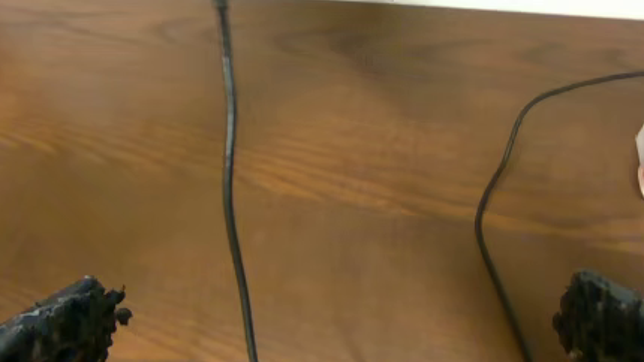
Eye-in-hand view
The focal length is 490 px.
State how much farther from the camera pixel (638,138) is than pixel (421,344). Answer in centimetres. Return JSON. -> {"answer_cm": 8.0}
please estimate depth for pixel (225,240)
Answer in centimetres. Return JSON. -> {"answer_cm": 48.7}
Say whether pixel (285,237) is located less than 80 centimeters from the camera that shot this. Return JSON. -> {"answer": true}
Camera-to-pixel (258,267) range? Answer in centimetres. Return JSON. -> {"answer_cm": 46.6}
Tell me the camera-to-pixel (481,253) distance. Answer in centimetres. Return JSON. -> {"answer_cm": 44.6}
